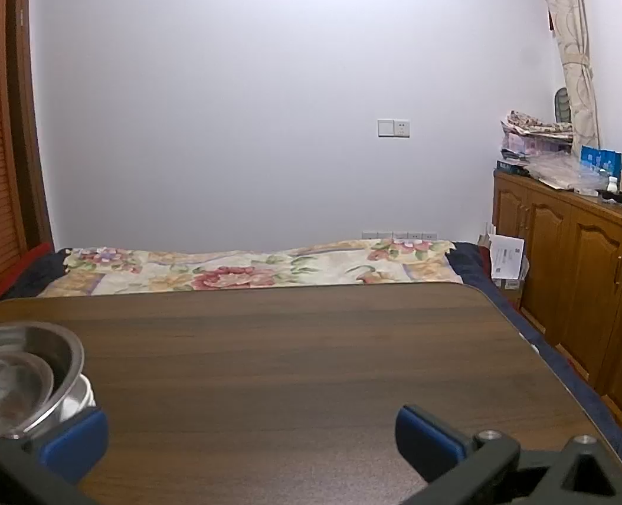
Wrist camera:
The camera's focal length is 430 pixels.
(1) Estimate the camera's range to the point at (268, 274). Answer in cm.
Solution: roughly 134.0 centimetres
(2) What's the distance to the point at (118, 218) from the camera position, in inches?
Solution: roughly 87.2 inches
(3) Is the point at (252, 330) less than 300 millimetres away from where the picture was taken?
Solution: no
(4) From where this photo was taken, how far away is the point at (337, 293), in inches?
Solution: roughly 20.2 inches
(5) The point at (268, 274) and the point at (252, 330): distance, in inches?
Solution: roughly 36.0 inches
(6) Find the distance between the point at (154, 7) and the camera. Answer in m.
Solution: roughly 1.901 metres
